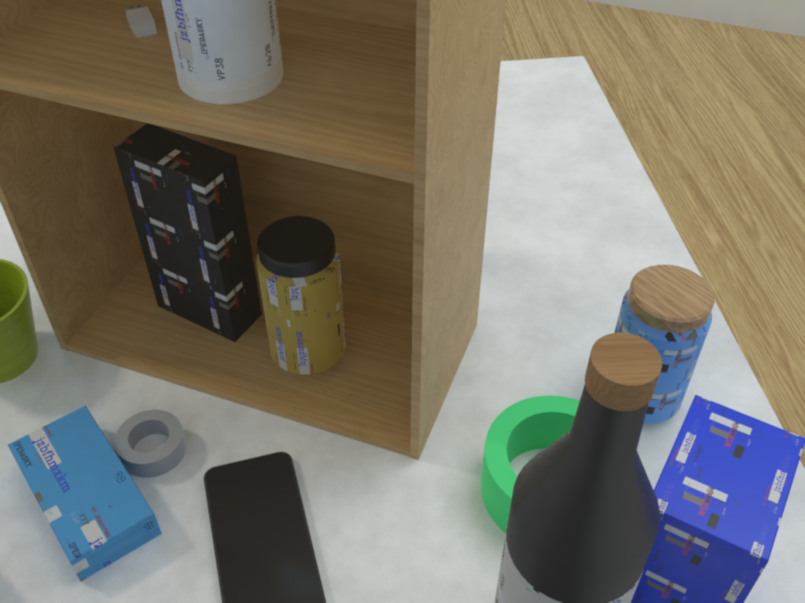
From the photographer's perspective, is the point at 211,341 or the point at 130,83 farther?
the point at 211,341

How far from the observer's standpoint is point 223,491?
26.14 inches

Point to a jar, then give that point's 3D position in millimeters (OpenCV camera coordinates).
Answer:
[302, 294], at (-77, -6, 672)

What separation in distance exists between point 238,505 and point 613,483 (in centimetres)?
34.0

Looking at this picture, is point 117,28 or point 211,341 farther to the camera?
point 211,341

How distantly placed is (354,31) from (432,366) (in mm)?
249

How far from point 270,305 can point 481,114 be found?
0.750 feet

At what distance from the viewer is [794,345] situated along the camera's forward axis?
1.967 meters

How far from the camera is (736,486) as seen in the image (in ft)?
1.639

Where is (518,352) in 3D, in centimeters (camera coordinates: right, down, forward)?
(10.3, 4.5, 77.5)

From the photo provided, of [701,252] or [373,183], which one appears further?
[701,252]

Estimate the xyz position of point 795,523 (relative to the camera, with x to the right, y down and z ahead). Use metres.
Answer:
(0.295, 0.167, 0.655)

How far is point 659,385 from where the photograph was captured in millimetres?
678

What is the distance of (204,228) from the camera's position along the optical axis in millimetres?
685

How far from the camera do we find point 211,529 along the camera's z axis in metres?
0.643

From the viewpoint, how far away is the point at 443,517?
657 mm

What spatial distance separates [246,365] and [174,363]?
0.063m

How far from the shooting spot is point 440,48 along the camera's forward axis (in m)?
0.459
